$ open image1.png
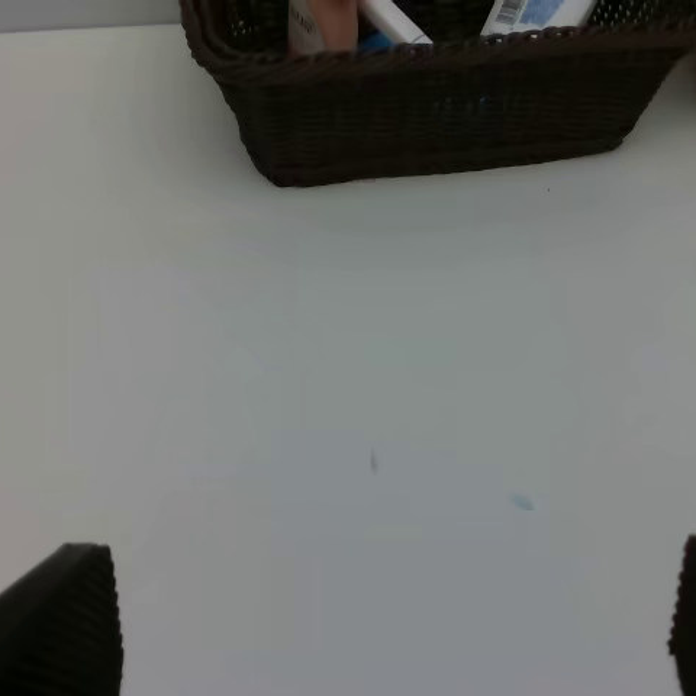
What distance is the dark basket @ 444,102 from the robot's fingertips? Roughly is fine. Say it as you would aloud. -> three hundred eighty millimetres
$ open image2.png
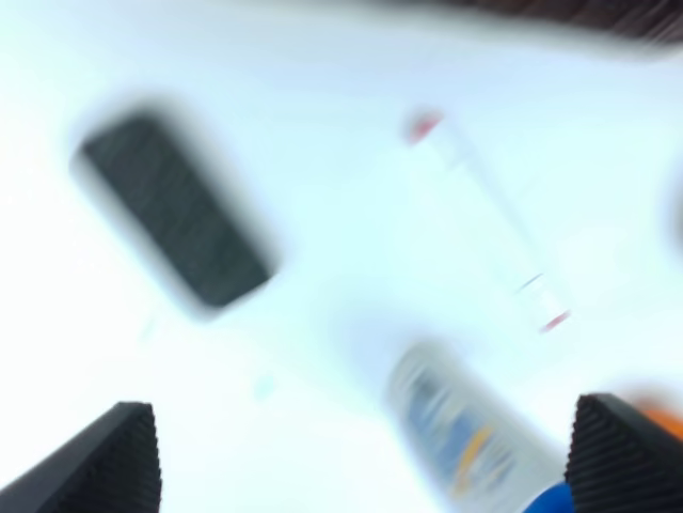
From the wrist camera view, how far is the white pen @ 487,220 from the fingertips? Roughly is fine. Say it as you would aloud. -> two hundred sixty-three millimetres
